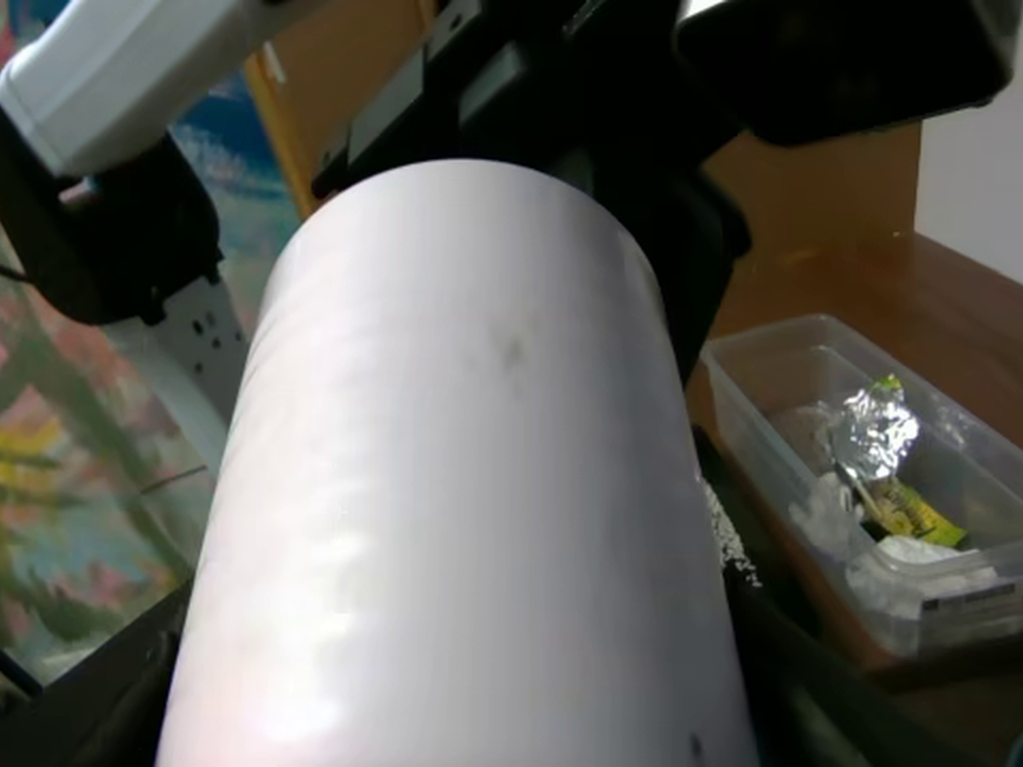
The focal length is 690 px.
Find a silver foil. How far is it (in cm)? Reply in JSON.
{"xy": [877, 429], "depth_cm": 56.5}
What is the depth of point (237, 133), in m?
0.918
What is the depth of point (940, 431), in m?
0.536
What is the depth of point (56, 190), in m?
0.338
